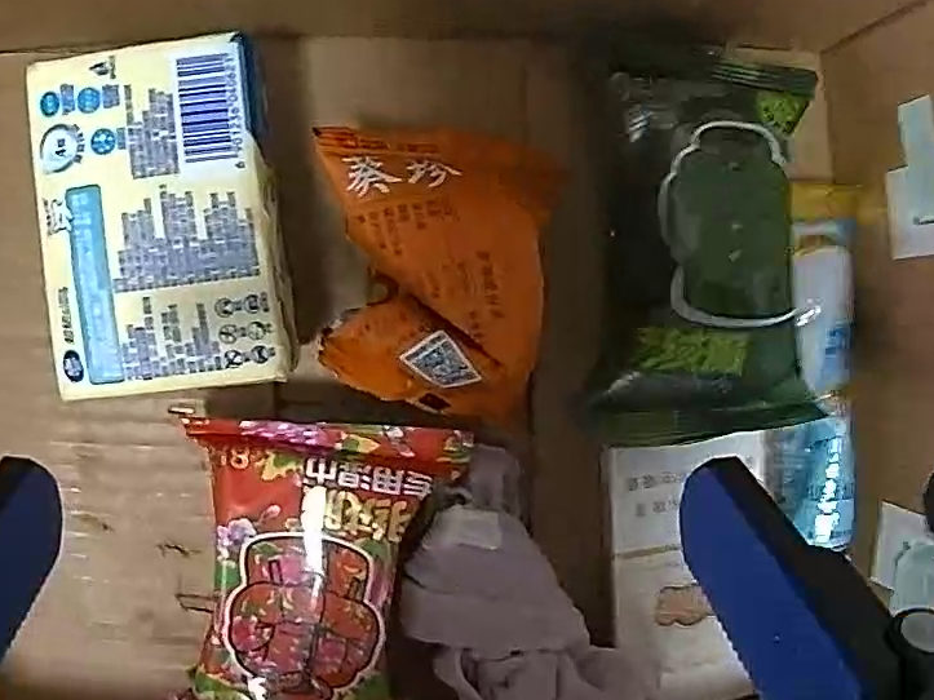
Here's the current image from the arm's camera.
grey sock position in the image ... [530, 624]
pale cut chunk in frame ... No
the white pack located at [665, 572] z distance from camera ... 9 inches
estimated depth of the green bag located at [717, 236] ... 8 inches
